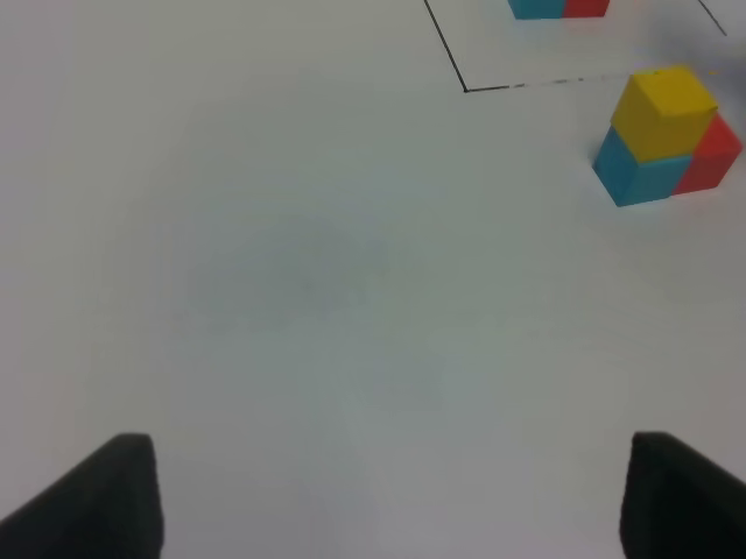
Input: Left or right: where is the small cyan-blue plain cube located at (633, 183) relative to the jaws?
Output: right
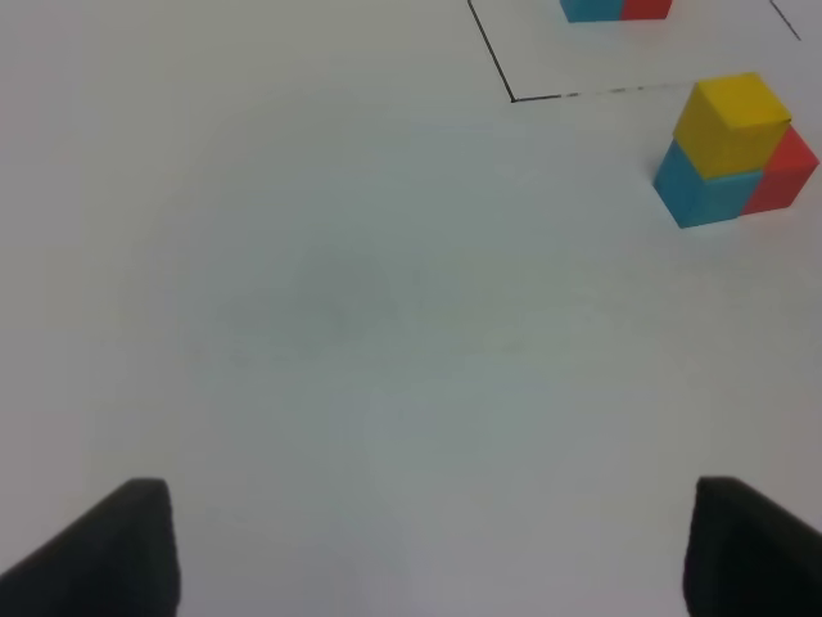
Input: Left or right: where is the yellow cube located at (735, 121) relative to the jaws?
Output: right
